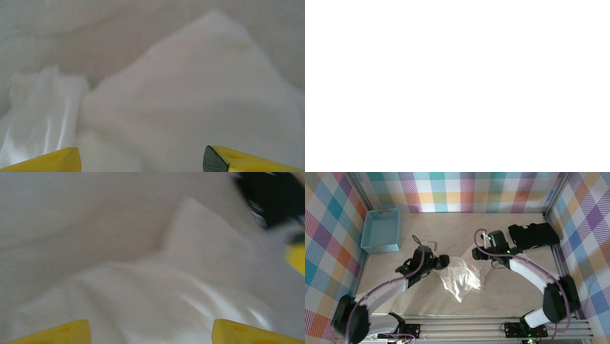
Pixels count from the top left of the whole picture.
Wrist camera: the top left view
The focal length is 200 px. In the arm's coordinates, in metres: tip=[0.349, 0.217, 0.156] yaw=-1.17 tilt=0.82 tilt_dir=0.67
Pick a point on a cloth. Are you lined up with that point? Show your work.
Cloth: pixel (182, 101)
Where the gripper would land, going straight down: (176, 151)
Offset right in the image ≈ 0.010 m
Offset up in the image ≈ 0.055 m
Image right, in the arm's axes = (cos(yaw), sin(yaw)) = (cos(-1.17), sin(-1.17)) = (0.390, -0.921)
Image up, in the arm's axes = (-sin(yaw), cos(yaw)) = (0.921, 0.390)
Move = offset right × image right + offset up × image up = 0.010 × (0.390, -0.921) + 0.055 × (0.921, 0.390) = (0.055, 0.012) m
Goal = tip + move = (0.349, 0.217) + (0.055, 0.012) = (0.404, 0.229) m
Distance to move = √(0.055² + 0.012²) = 0.056 m
Lined up (within 0.02 m)? 0.056 ≥ 0.02, so no
